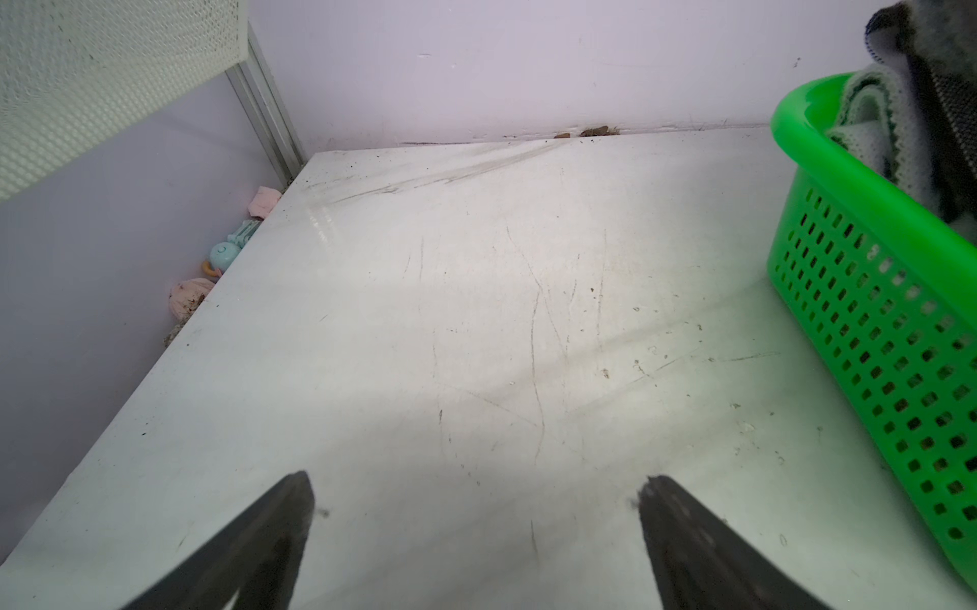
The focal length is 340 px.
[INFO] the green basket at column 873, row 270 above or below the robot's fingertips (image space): above
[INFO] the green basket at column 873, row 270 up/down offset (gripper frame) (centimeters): up 3.2
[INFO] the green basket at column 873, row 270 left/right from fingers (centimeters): right 17.2
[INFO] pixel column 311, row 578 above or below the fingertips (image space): below
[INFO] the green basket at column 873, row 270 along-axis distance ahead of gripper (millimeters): 77
